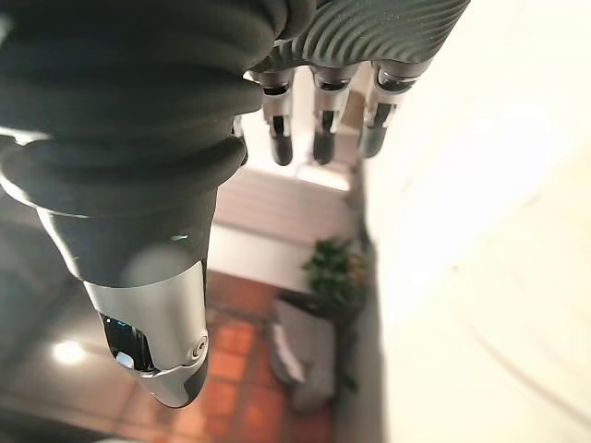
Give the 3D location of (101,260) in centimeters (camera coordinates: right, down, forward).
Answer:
(-4.1, 0.6, 6.5)

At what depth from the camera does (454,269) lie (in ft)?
2.10

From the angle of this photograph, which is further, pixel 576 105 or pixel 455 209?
pixel 455 209

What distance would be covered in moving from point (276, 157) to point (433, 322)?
0.65 metres

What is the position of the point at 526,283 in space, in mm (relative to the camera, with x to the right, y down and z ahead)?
(390, 83, 471)

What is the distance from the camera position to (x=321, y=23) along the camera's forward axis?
8.1 cm

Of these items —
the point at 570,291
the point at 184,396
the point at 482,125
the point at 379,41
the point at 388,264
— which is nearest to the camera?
the point at 379,41

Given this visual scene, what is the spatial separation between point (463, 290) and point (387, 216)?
1.684ft

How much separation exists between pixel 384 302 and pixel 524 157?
1.807 ft

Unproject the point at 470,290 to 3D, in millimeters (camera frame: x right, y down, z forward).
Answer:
(369, 114, 579)

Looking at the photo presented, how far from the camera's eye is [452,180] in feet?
2.42

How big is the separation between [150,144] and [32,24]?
0.02 metres

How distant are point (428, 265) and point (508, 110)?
0.38 m

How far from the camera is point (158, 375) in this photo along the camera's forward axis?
0.10m

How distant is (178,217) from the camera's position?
0.07 metres

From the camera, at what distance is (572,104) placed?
46.6cm

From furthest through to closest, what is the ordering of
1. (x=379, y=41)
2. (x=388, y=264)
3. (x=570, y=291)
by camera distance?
(x=388, y=264) > (x=570, y=291) > (x=379, y=41)

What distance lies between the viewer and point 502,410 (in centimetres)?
46.0

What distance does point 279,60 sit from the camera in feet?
0.31

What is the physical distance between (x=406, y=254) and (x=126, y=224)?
90.1 centimetres

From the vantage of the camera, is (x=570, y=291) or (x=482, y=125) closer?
(x=570, y=291)

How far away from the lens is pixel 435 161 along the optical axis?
2.770 ft

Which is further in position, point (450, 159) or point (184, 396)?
point (450, 159)
